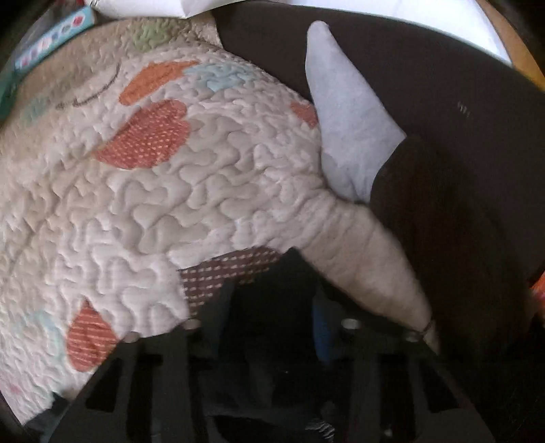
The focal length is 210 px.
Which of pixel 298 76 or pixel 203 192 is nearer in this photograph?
pixel 203 192

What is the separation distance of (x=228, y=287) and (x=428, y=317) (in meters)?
0.169

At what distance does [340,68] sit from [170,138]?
17.6 cm

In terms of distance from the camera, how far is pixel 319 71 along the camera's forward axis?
168mm

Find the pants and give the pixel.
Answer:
[273,341]

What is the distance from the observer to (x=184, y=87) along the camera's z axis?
0.175 meters

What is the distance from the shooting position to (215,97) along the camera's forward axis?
6.97 inches

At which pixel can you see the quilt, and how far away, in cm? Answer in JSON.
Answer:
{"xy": [170, 204], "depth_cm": 13.7}

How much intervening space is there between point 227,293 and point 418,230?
0.149 meters

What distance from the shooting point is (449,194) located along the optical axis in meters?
0.119

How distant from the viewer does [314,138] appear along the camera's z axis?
205 mm

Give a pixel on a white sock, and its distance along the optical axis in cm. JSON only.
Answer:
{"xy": [347, 123], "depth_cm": 17.3}

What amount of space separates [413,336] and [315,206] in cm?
12.2

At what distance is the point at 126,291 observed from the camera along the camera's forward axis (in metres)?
0.114

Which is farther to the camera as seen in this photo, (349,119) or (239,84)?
(239,84)

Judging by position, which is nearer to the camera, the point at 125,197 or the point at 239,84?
the point at 125,197

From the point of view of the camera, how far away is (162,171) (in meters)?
0.142

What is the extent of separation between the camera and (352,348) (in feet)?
0.205

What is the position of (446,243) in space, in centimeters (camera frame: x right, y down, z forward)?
(13.7, 1.1, 12.1)

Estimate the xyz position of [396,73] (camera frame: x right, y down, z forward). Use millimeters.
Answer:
(127, -158, 139)
